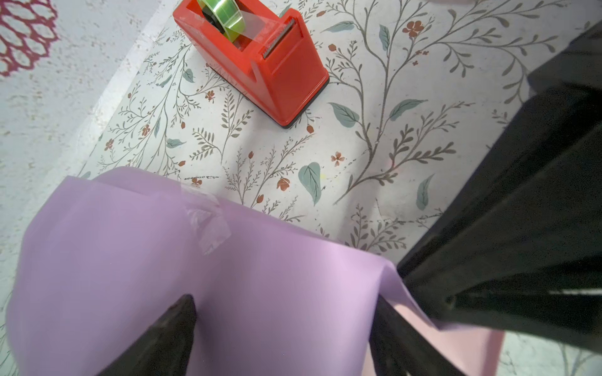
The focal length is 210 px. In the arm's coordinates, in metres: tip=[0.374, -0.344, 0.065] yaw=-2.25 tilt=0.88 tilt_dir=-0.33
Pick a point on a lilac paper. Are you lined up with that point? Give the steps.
Lilac paper: at (130, 260)
Going straight down, the gripper lands at: (287, 305)
Gap right in the image ≈ -0.073 m
Gap up in the image ≈ 0.018 m
Image right, in the arm's axes = (cos(yaw), sin(yaw)) = (cos(-2.25), sin(-2.25)) = (-0.628, -0.778)
Image up, in the arm's axes = (-sin(yaw), cos(yaw)) = (0.778, -0.628)
Move = gap right · image right + gap up · image up = -0.073 · (-0.628, -0.778) + 0.018 · (0.778, -0.628) = (0.060, 0.045) m
Goal = tip + move = (0.374, -0.344) + (0.060, 0.045) = (0.434, -0.299) m
Distance to move = √(0.060² + 0.045²) = 0.075 m
Lined up (within 0.02 m)? 0.075 ≥ 0.02, so no
